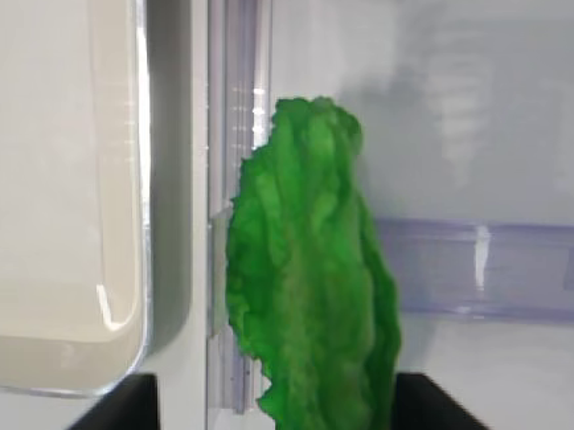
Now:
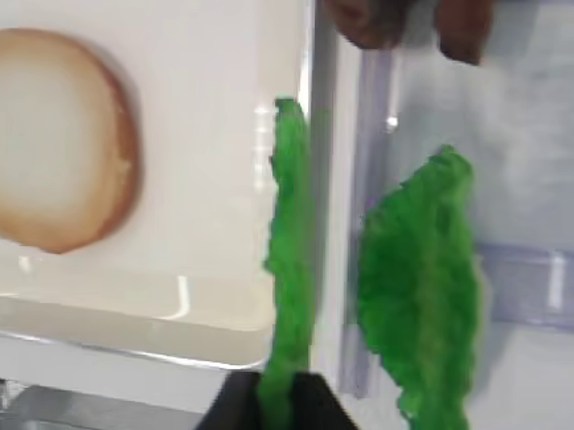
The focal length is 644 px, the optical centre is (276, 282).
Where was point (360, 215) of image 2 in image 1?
[228, 190]
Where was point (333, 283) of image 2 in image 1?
[203, 277]
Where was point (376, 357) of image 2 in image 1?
[257, 364]
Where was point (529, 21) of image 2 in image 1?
out of view
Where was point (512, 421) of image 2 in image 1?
hidden
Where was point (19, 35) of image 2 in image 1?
out of view
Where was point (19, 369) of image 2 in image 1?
out of view
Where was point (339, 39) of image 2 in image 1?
out of view
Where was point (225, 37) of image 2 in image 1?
out of view
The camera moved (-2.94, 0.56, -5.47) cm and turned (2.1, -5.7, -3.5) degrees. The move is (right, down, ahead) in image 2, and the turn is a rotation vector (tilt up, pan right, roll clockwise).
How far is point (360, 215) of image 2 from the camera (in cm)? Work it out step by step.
Match in image 1: (228, 190)
Lens distortion: small
Corrected for the turn = (228, 190) rotated by (-2.1, 5.7, 3.5) degrees = (297, 213)
Disparity in x = 297 - 360 = -63 px
Pixels from centre = 297 - 276 = 21 px
Depth = (focal length * move right - pixels from centre * move ahead) / disparity = (644 * (-2.94) - 21 * (-5.47)) / (-63) = (-1893.36 - (-114.87)) / (-63) = -1778.49 / (-63) = 28.2 cm
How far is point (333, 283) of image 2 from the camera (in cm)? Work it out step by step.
Match in image 1: (203, 277)
Lens distortion: small
Corrected for the turn = (203, 277) rotated by (-2.1, 5.7, 3.5) degrees = (267, 298)
Disparity in x = 267 - 333 = -66 px
Pixels from centre = 267 - 276 = -9 px
Depth = (focal length * move right - pixels from centre * move ahead) / disparity = (644 * (-2.94) - (-9) * (-5.47)) / (-66) = (-1893.36 - 49.23) / (-66) = -1942.59 / (-66) = 29.4 cm
